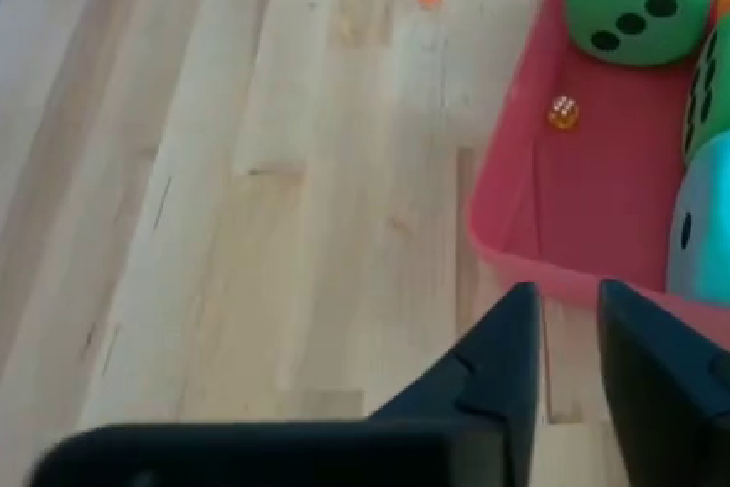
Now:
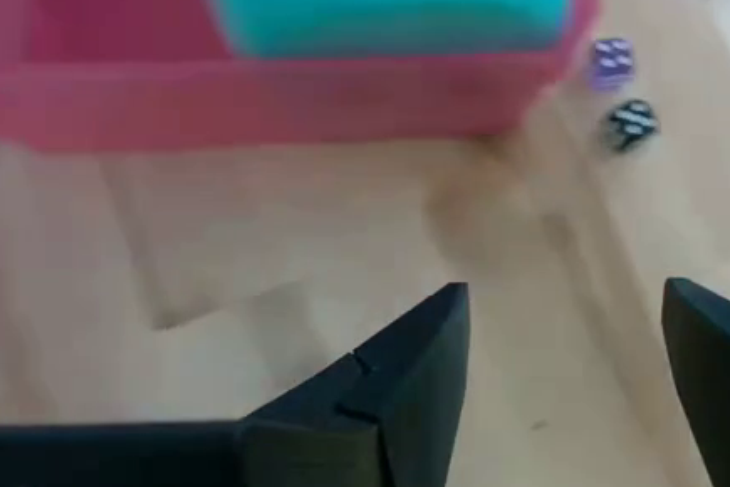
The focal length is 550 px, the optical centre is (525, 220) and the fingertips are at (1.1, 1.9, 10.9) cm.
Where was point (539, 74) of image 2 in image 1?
out of view
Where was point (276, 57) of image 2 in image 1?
[715, 304]
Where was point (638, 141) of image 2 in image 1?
out of view
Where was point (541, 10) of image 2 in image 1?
out of view
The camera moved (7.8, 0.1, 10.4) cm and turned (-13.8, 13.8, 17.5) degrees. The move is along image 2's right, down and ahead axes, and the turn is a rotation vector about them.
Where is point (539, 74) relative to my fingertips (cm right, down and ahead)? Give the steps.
Same point in image 1: out of view, so can't triangulate
Estimated depth ~ 14.3 cm
Right of the camera = (x - centre x) * depth / focal length = (539 - 525) * 14.3 / 550 = 0.4 cm
Down from the camera = (y - centre y) * depth / focal length = (74 - 220) * 14.3 / 550 = -3.8 cm
Offset = (right, down, depth) - fingertips = (0.4, -3.8, 14.3) - (1.1, 1.9, 10.9) = (-0.7, -5.7, 3.4) cm
Between the fingers? no
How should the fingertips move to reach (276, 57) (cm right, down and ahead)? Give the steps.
Same point in image 1: (715, 304)
Lens distortion: small
Corrected for the turn = (715, 304) rotated by (13.8, -13.8, -17.5) degrees = (573, 133)
Disparity in x = 573 - 276 = 297 px
Pixels from centre = 573 - 525 = 48 px
Depth = (focal length * move right - pixels from centre * move ahead) / disparity = (550 * 7.8 - 48 * 10.4) / 297 = (4290 - 499.2) / 297 = 3790.8 / 297 = 12.8 cm
Right of the camera = (x - centre x) * depth / focal length = (276 - 525) * 12.8 / 550 = -5.8 cm
Down from the camera = (y - centre y) * depth / focal length = (57 - 220) * 12.8 / 550 = -3.8 cm
Offset = (right, down, depth) - fingertips = (-5.8, -3.8, 12.8) - (1.1, 1.9, 10.9) = (-6.9, -5.7, 1.9) cm
Between the fingers? no
